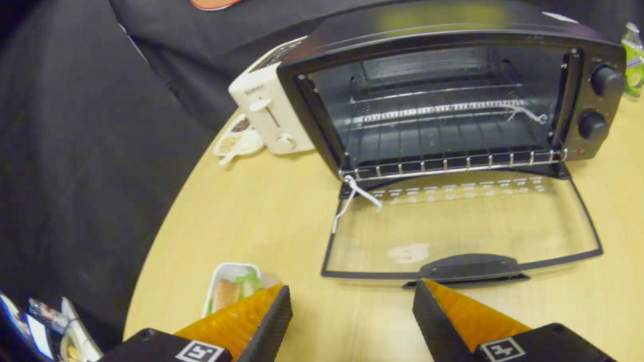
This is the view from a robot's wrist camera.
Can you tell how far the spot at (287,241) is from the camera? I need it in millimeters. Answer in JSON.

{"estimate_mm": 305}

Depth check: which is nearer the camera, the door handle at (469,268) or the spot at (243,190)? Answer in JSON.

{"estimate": "door handle at (469,268)"}

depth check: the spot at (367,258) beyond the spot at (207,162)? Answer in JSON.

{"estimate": false}

